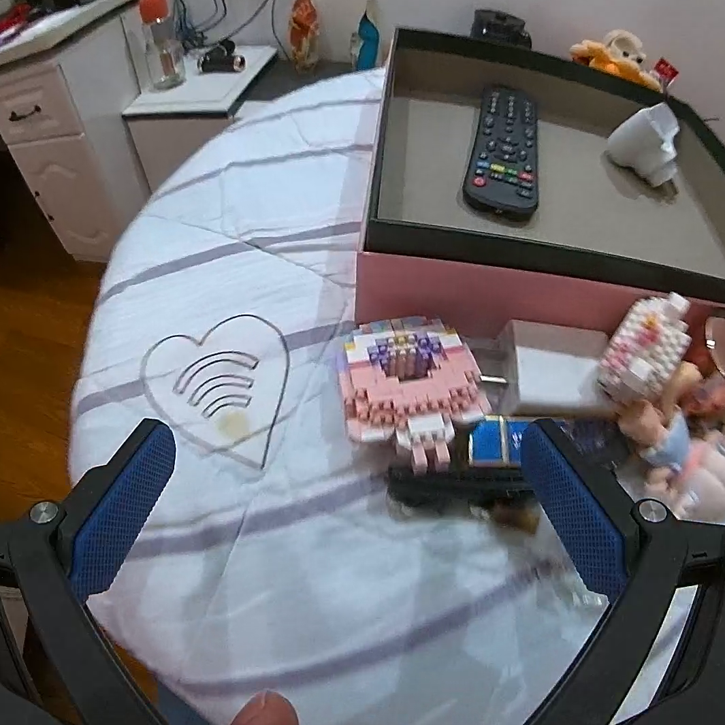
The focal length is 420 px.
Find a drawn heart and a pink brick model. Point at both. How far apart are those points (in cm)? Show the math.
Drawn heart: pixel (216, 387), depth ≈ 16.2 cm
Pink brick model: pixel (408, 377), depth ≈ 14.1 cm
Offset across the image ≈ 7.4 cm
Depth offset = 16.2 − 14.1 = 2.1 cm
Distance = √(offset across the image² + depth offset²) = √(7.4² + 2.1²) = 7.7 cm
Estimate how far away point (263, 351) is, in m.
0.17
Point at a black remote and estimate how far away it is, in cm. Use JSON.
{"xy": [503, 168], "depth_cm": 22.7}
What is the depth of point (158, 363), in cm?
16.7
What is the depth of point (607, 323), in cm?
15.5
